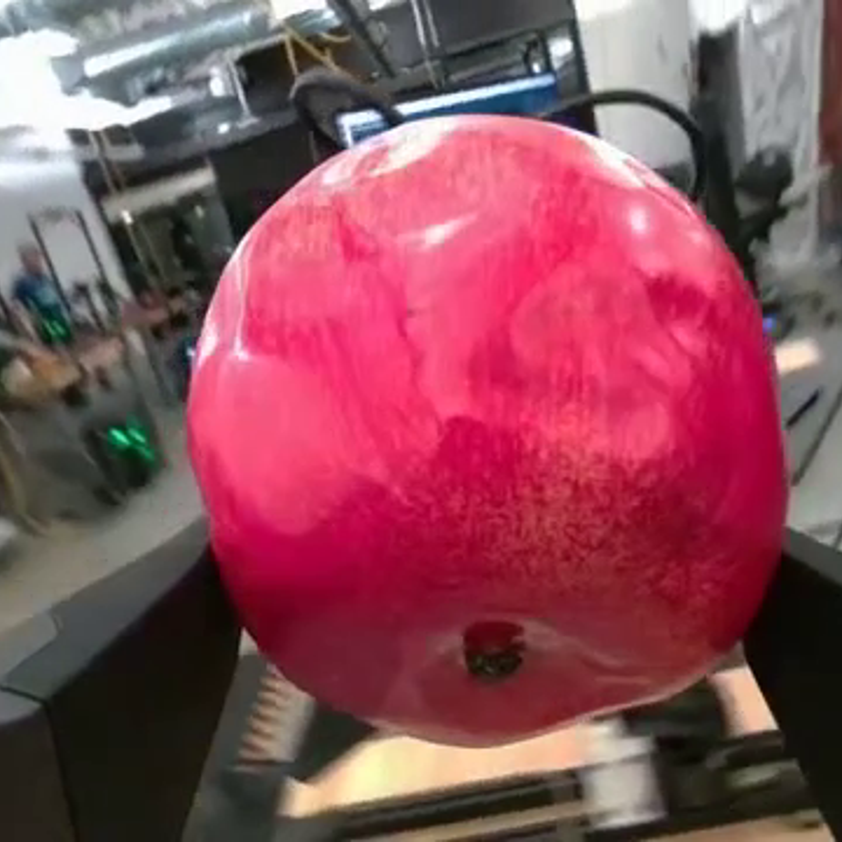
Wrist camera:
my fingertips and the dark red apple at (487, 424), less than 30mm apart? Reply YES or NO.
NO

